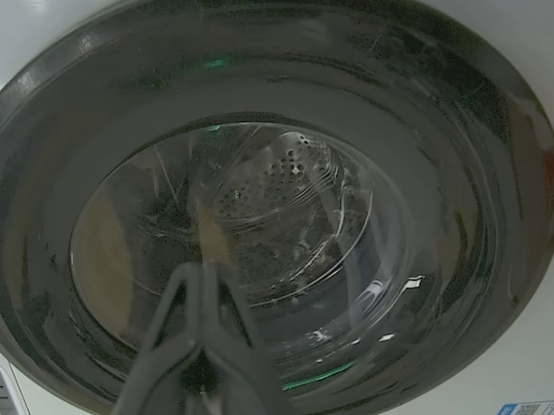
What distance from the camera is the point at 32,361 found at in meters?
0.430

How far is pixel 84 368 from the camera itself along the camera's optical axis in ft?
1.500

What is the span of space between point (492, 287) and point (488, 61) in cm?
19.9

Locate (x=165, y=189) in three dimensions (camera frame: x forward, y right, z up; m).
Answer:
(0.425, -0.101, 0.017)

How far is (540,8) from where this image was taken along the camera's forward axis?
36.2 centimetres

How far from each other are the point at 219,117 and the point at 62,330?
26.5 cm

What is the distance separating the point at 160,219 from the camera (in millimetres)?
442

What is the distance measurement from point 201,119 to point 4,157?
5.52 inches

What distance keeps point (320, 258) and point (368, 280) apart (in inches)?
2.05

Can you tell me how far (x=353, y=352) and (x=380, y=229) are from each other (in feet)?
0.491

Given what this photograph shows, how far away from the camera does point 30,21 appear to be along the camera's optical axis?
30.4 centimetres

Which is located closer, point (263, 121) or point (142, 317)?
point (263, 121)

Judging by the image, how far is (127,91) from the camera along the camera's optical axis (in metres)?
0.301

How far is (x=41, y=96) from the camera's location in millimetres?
290

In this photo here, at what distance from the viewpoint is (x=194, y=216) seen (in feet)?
1.487

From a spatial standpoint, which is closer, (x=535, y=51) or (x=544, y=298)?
(x=535, y=51)

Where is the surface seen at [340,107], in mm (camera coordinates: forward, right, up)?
(335, 40, 66)

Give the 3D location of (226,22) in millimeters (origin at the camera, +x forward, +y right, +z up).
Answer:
(282, -30, 106)

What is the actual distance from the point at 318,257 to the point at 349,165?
0.389ft

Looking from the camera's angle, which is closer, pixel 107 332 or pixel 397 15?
pixel 397 15

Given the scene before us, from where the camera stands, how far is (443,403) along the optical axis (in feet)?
1.990
